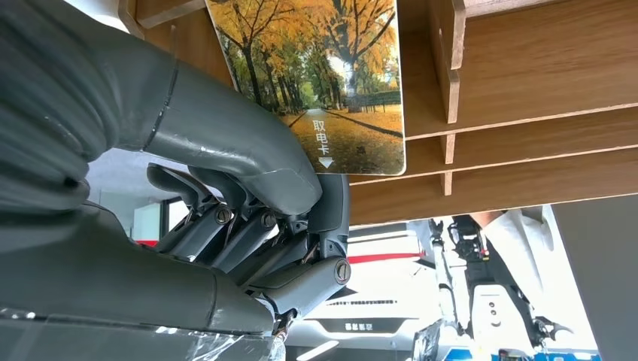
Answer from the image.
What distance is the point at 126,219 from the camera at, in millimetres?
4065
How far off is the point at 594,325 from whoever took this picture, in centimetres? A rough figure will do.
22
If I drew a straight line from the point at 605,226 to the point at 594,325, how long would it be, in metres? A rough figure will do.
0.07
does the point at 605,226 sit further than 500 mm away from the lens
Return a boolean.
False
